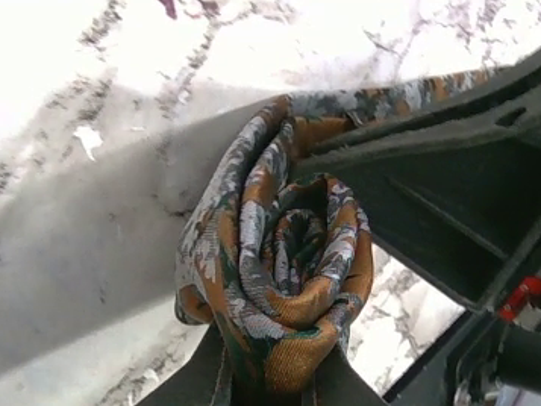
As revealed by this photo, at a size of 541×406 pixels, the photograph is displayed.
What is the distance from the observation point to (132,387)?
181mm

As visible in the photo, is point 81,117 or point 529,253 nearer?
point 81,117

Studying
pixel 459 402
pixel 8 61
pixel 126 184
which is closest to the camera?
pixel 8 61

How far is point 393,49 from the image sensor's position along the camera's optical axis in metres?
0.278

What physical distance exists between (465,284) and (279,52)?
104 mm

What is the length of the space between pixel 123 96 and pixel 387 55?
149 millimetres

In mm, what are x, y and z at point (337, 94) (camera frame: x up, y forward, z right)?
(44, 247, 28)

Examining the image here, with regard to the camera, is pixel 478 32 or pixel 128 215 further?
pixel 478 32

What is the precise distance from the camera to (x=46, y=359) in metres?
0.156

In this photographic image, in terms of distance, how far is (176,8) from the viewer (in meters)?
0.175

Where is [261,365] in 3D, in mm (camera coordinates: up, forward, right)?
(-29, 104, -2)

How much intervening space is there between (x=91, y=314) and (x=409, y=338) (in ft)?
0.765

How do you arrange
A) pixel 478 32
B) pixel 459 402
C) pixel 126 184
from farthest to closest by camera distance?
pixel 459 402, pixel 478 32, pixel 126 184

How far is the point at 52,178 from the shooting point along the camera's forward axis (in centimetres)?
15.1

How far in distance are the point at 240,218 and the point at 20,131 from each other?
57mm

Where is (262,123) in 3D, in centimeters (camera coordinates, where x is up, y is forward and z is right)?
(2.4, 18.3, -0.2)

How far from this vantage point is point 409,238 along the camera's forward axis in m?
0.203

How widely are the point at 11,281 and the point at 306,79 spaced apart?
13.1 cm

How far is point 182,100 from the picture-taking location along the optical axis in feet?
0.595

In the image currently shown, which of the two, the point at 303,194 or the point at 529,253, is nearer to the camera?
the point at 303,194

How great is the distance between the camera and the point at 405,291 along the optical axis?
0.332 m

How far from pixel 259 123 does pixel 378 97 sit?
106mm

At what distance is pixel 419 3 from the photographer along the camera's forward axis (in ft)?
0.957
